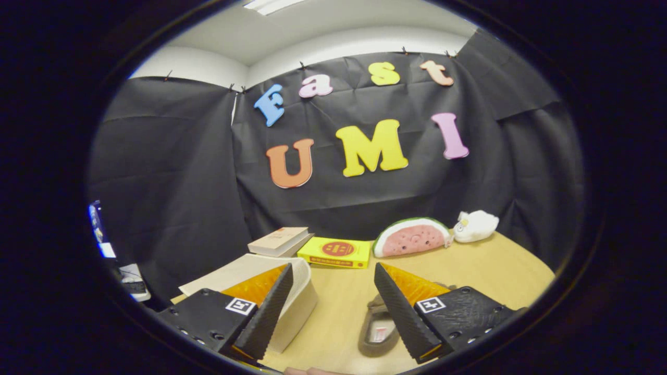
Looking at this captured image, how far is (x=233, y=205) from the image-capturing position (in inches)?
39.88

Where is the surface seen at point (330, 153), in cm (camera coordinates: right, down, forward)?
(-4.6, -24.2, 95.3)

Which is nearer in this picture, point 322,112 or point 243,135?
point 322,112

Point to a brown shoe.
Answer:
[378, 333]

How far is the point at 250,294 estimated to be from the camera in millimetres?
81

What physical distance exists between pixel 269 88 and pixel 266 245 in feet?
4.37

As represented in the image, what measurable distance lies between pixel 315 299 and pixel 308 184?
2.470ft

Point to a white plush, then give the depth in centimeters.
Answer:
[475, 226], 46.4 centimeters

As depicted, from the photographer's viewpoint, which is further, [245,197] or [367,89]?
[245,197]

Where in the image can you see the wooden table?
(495, 271)

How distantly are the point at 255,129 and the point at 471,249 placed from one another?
153.2 centimetres

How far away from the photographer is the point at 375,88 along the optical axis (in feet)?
2.81

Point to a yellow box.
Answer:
[336,252]

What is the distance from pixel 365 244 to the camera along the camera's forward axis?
0.64 meters

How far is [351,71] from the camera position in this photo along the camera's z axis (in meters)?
0.88

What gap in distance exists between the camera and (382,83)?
33.13 inches

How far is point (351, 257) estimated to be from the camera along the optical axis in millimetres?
542

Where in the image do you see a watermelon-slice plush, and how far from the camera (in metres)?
(411, 237), 0.542 metres

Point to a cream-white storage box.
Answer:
(297, 307)

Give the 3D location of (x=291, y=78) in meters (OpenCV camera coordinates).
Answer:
(-0.375, -1.025, 1.006)

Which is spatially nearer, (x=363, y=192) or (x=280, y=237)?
(x=280, y=237)

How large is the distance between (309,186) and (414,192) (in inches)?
23.37

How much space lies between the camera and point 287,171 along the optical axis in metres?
1.02
